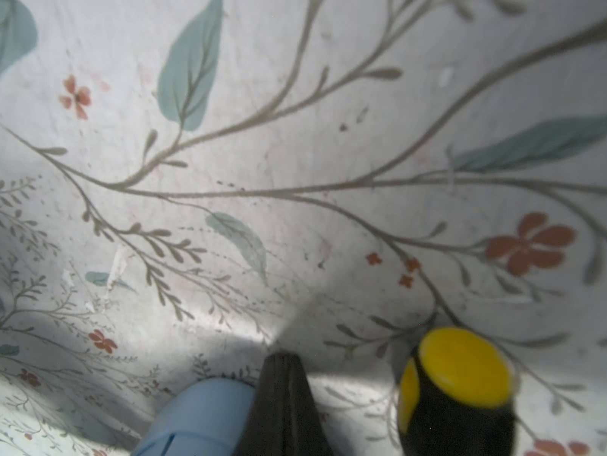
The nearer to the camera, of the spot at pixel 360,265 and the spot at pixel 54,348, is the spot at pixel 360,265.
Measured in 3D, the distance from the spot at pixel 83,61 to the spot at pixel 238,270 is 7 cm.
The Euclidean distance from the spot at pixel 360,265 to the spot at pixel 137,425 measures 17 cm.
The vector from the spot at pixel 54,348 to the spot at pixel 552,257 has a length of 21 cm.
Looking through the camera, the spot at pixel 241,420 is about 10 cm away.
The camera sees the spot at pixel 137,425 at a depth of 15 cm.
